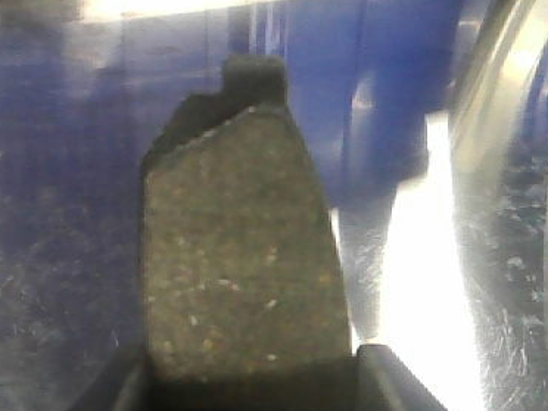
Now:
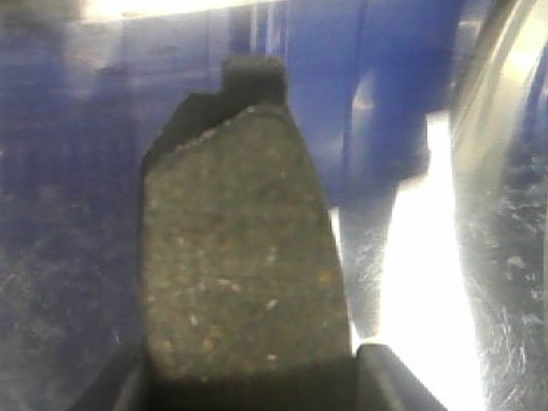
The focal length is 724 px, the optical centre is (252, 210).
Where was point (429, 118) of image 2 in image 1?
[428, 118]
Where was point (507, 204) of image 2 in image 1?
[507, 204]
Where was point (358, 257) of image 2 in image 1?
[358, 258]
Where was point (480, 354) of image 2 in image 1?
[481, 355]
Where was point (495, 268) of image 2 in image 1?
[496, 269]
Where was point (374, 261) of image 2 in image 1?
[374, 262]
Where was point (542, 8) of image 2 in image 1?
[542, 7]
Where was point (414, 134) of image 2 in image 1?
[414, 135]
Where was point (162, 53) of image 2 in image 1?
[161, 53]
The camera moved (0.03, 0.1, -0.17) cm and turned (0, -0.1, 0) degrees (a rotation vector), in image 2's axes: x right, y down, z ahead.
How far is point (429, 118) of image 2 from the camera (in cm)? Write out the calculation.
Match in image 1: (428, 118)
Lens distortion: small
Without the rotation = (428, 118) rotated by (0, 0.1, 0) degrees = (429, 118)
Disparity in x = 429 - 429 = 0 px, too small to triangulate
Depth by eye ≈ 56.7 cm
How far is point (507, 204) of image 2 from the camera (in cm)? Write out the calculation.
Match in image 1: (507, 204)
Lens distortion: small
Without the rotation = (507, 204) rotated by (0, 0.1, 0) degrees = (508, 204)
Disparity in x = 508 - 507 = 1 px, too small to triangulate
Depth by eye ≈ 51.1 cm
